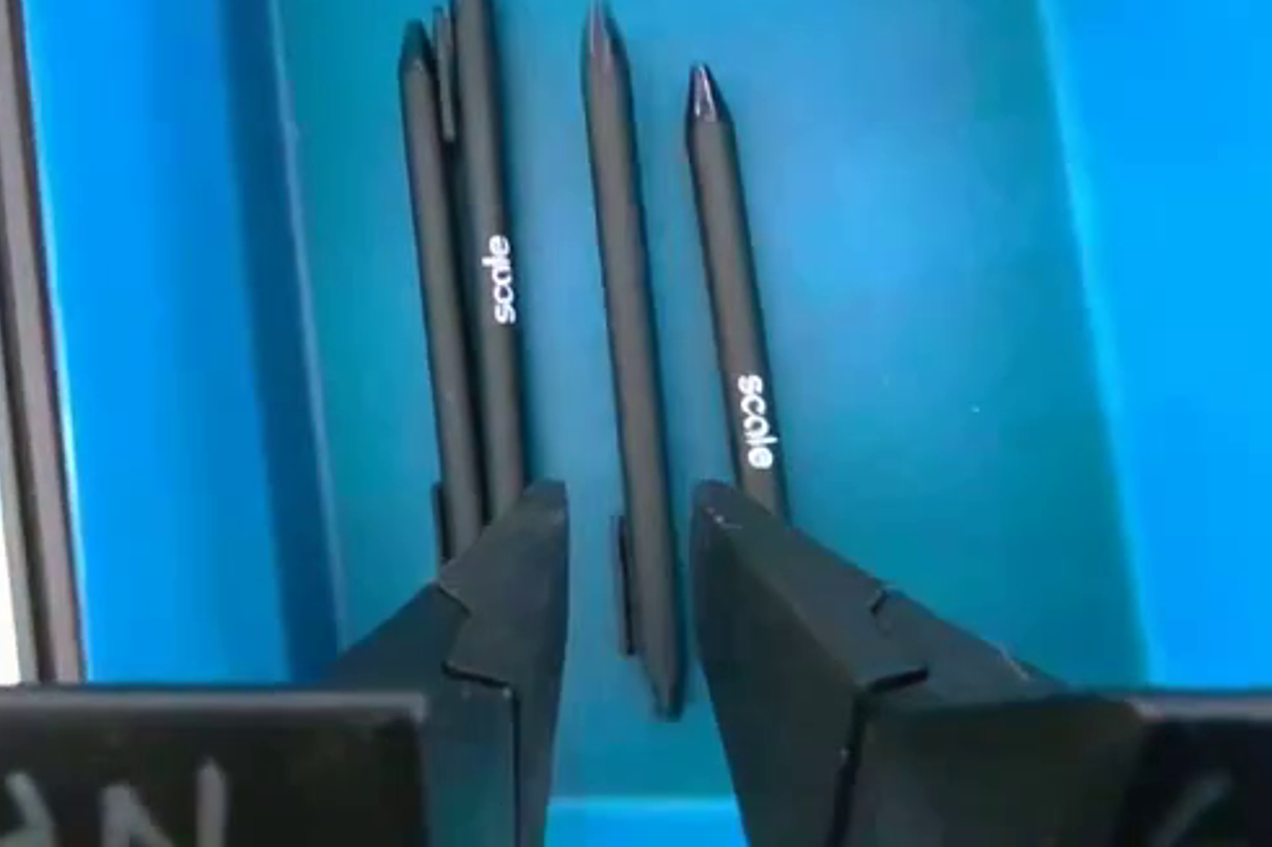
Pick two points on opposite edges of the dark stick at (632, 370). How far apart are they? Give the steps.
Physical size ≈ 14.9 cm
Edge pixels: (605, 8), (658, 710)
Size in the image = √((658 − 605)² + (710 − 8)²) = 704 px
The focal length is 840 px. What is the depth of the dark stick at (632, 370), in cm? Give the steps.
Depth = focal length × physical size / size in the image = 840 × 14.9 / 704 = 17.8 cm
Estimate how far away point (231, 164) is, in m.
0.178
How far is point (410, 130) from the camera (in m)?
0.187
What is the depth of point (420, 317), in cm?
19.1
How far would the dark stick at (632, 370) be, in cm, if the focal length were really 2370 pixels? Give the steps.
Depth = focal length × physical size / size in the image = 2370 × 14.9 / 704 = 50.2 cm
